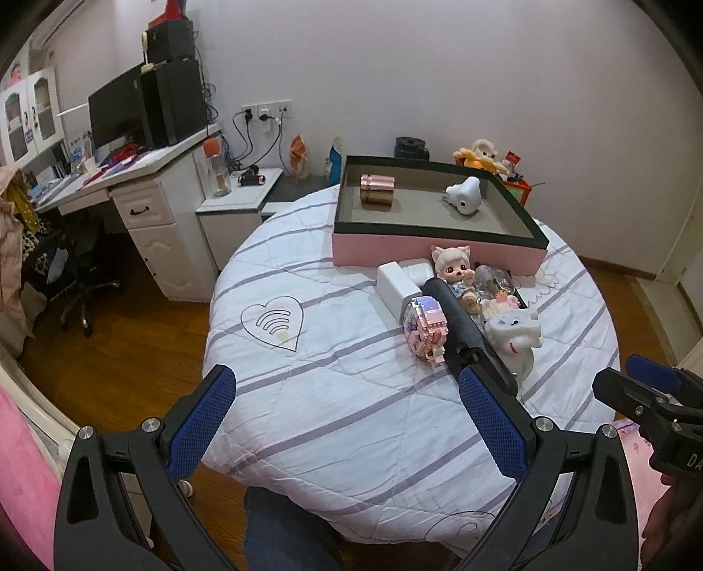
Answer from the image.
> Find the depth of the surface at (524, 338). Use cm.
18.3
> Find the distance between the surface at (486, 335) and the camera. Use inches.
8.5
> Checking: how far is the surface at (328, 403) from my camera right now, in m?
0.208
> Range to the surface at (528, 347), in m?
0.183
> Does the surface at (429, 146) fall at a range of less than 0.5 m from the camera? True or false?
False.
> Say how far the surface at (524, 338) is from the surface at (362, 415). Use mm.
147
